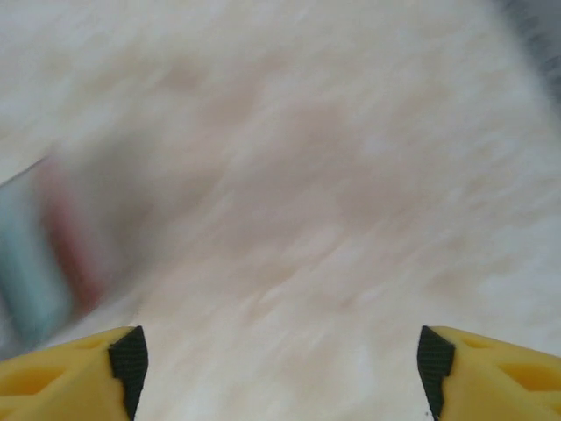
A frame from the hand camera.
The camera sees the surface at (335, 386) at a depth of 23.5 centimeters.
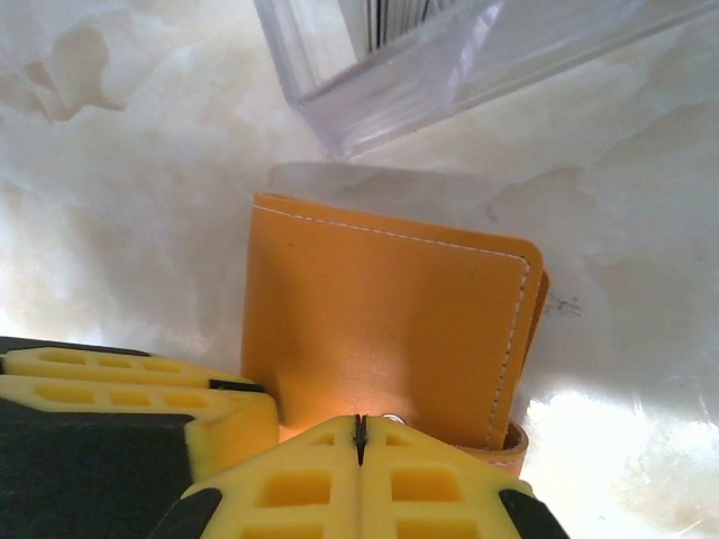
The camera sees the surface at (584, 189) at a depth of 9.7 centimeters.
